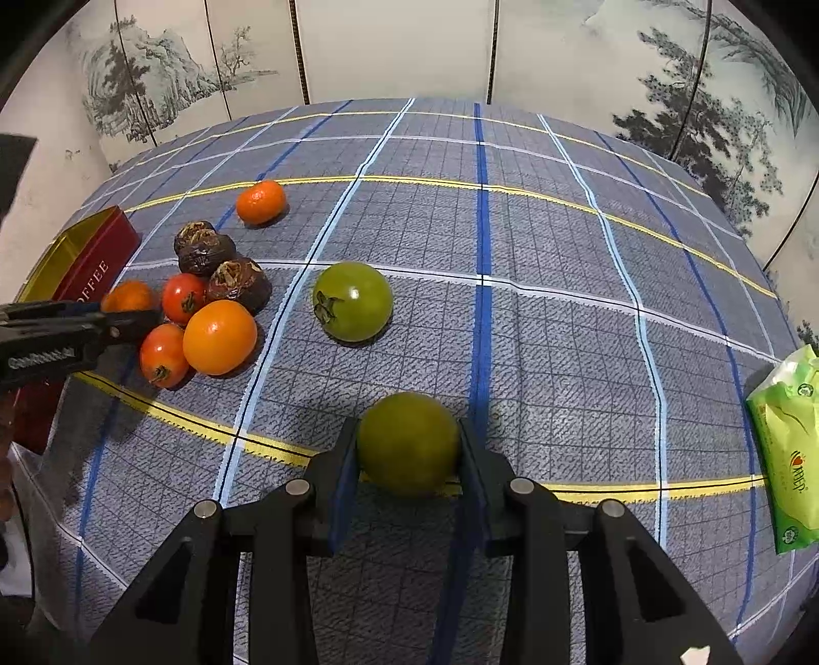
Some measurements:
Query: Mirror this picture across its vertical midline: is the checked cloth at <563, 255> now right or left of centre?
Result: left
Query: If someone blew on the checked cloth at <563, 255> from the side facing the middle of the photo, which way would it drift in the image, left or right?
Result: right
